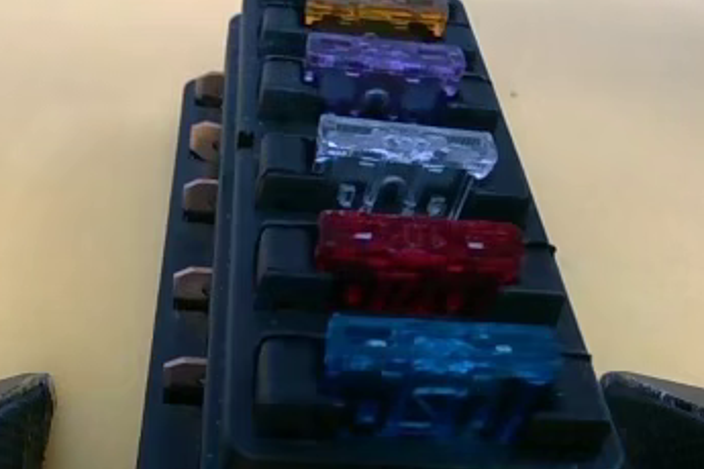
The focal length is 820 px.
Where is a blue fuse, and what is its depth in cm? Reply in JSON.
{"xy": [411, 378], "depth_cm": 7.4}
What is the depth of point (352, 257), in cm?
8.5
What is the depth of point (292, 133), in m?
0.112
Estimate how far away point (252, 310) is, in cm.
8.7
